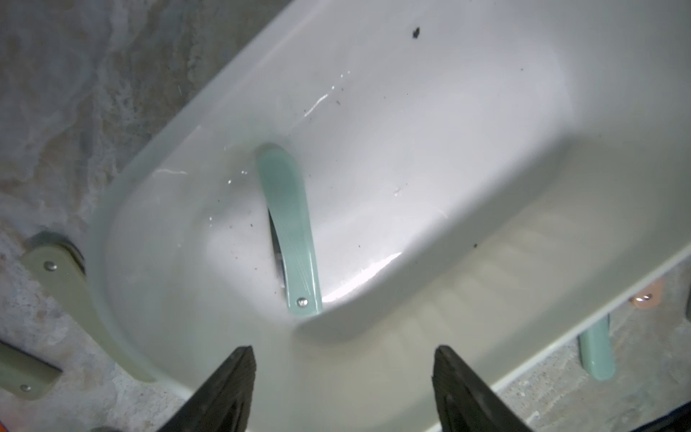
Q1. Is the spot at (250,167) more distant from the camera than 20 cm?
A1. Nope

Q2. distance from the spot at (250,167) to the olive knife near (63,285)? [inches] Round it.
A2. 5 in

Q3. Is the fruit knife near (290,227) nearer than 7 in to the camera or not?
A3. Yep

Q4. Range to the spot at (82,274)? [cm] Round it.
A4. 14 cm

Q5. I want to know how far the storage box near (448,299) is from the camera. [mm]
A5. 168 mm

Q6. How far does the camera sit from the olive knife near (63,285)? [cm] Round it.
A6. 14 cm

